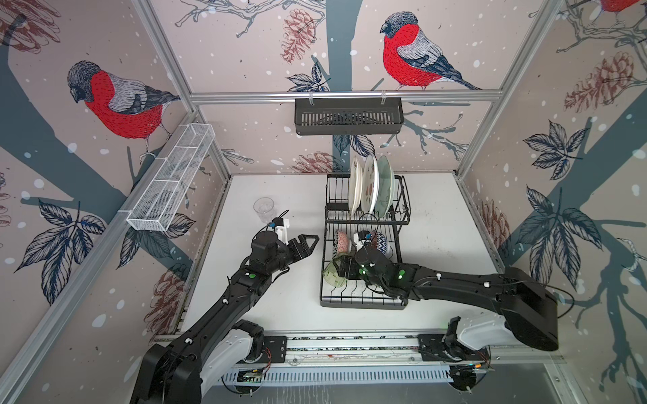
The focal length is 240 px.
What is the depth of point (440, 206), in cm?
110.8
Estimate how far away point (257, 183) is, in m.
1.21
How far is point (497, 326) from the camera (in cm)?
51.1
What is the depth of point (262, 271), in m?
0.63
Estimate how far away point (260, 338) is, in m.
0.66
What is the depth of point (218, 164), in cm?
119.8
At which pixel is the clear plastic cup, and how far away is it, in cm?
(265, 207), 106.7 cm
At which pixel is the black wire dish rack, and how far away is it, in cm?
(370, 210), 71.7 cm
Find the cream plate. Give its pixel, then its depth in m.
(355, 186), 0.694 m
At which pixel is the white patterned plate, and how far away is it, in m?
(371, 198), 0.690 m
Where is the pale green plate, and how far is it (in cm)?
(386, 196), 70.6 cm
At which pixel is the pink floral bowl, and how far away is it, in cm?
(343, 239), 86.7 cm
